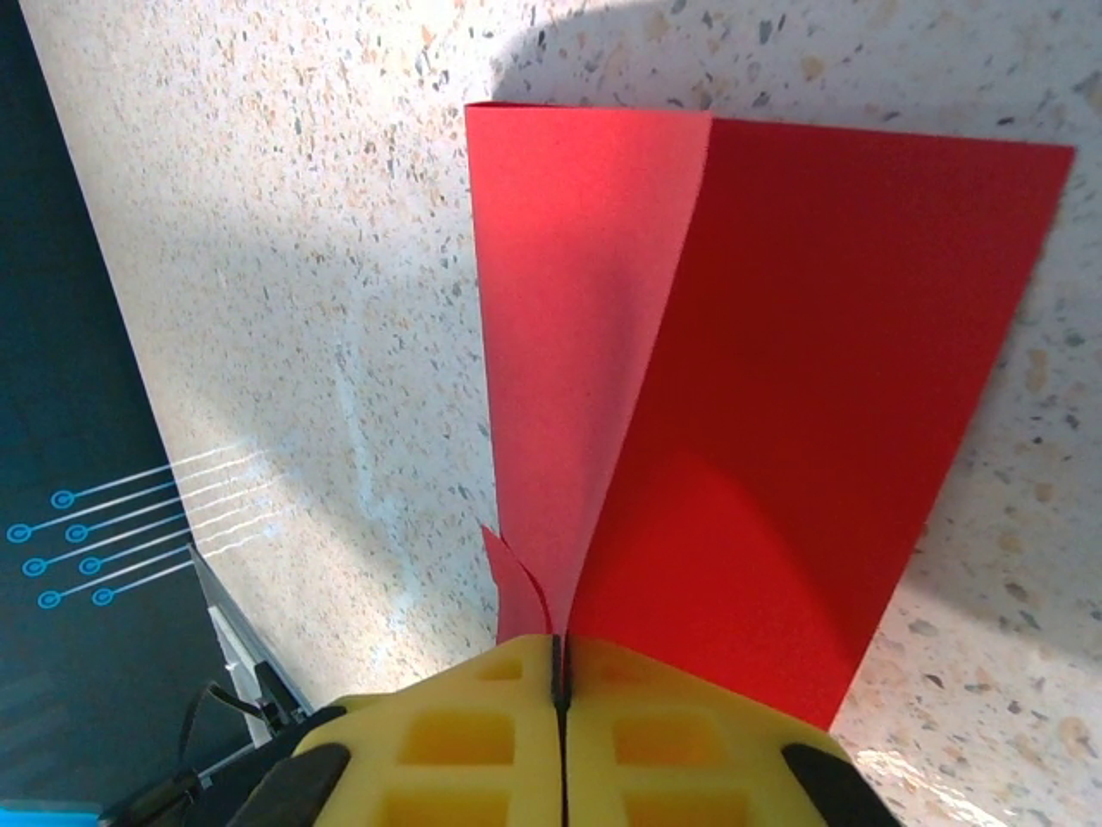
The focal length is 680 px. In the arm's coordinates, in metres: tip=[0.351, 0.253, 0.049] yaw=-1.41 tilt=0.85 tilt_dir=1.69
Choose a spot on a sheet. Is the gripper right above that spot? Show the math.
Sheet: pixel (792, 379)
Going straight down, the gripper lands at: (680, 592)
Offset right in the image ≈ 0.011 m
Offset up in the image ≈ 0.038 m
Image right, in the arm's axes = (cos(yaw), sin(yaw)) = (cos(-1.41), sin(-1.41)) = (0.160, -0.987)
Image up, in the arm's axes = (-sin(yaw), cos(yaw)) = (0.987, 0.160)
Move = offset right · image right + offset up · image up = 0.011 · (0.160, -0.987) + 0.038 · (0.987, 0.160) = (0.039, -0.005) m
Target = tip + move = (0.351, 0.253) + (0.039, -0.005) = (0.390, 0.248) m
Distance to move = √(0.039² + (-0.005)²) = 0.039 m
Lined up (within 0.02 m)? 0.039 ≥ 0.02, so no
